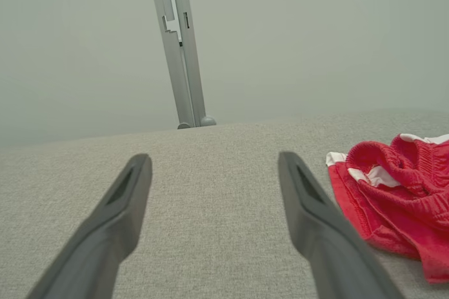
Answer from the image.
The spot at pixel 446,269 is 22 mm above the table.
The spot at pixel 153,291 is 0 mm above the table.
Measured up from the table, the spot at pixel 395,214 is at 21 mm.
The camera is 215 mm above the table.
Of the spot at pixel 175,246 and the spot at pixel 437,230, the spot at pixel 175,246 is lower.
